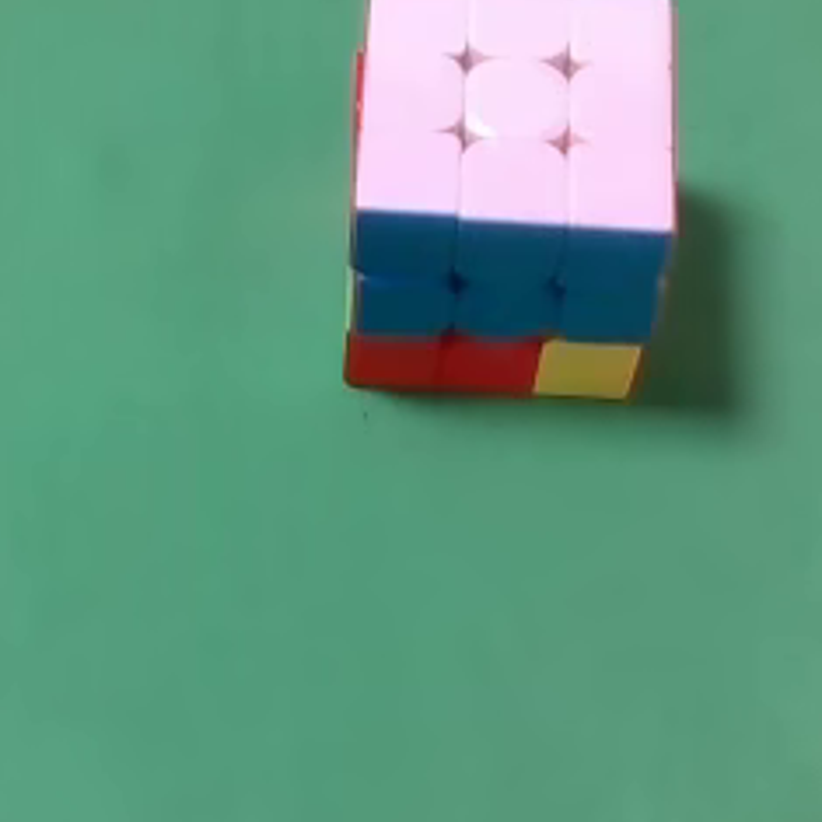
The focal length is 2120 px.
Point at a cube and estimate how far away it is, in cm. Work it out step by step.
Position in the image: (512, 106)
Opposite edges: (355, 184), (673, 193)
Size in the image = sqrt((673 - 355)^2 + (193 - 184)^2) = 318 px
Real size: about 5.5 cm
Distance = focal length * real size / size in the image = 2120 * 5.5 / 318 = 36.7 cm
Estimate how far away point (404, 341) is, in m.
0.399
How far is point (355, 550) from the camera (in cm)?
39.4
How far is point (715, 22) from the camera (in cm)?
46.1
